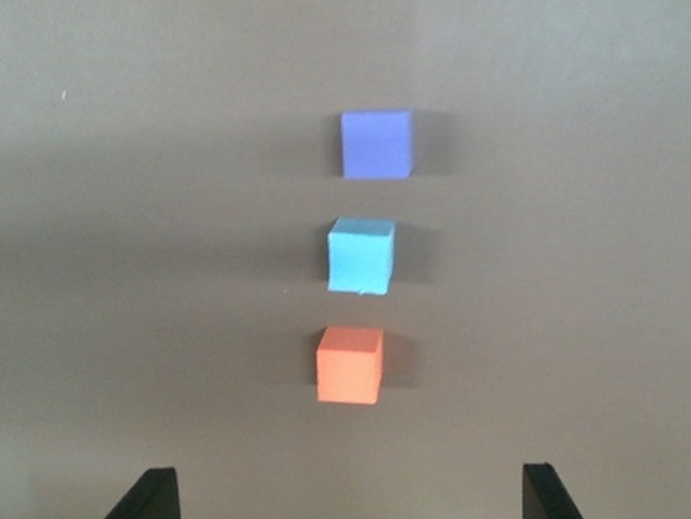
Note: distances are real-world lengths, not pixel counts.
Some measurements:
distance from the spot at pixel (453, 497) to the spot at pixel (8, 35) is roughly 71.4 centimeters
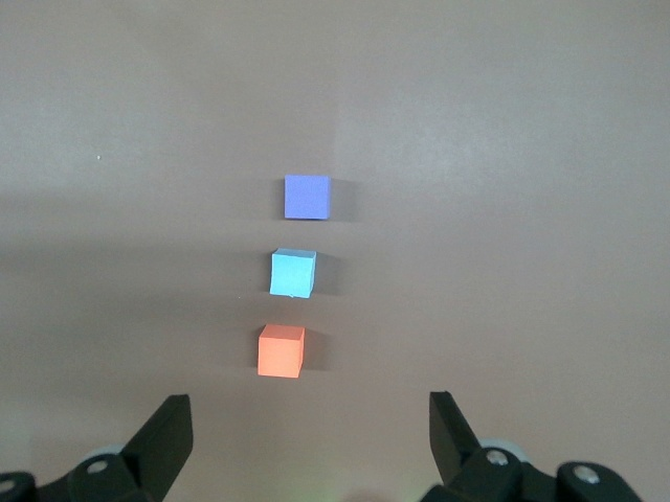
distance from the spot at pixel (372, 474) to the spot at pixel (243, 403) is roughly 25.3 centimeters
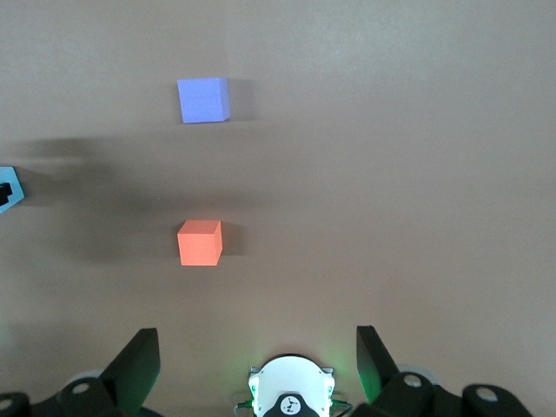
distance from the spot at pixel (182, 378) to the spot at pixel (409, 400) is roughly 78.5 centimeters
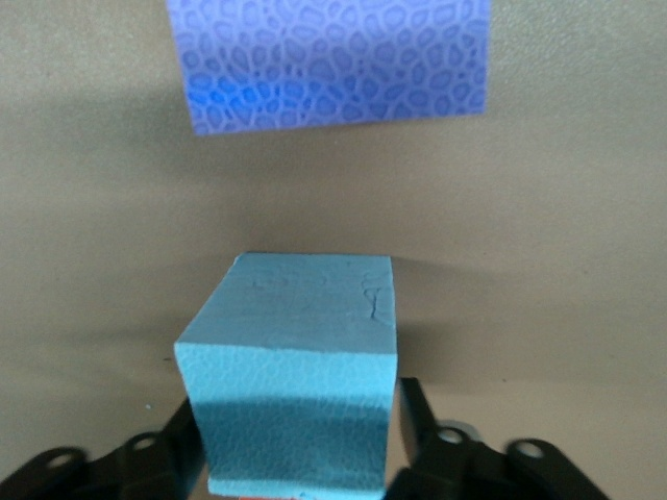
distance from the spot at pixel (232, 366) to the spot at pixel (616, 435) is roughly 17.3 centimeters
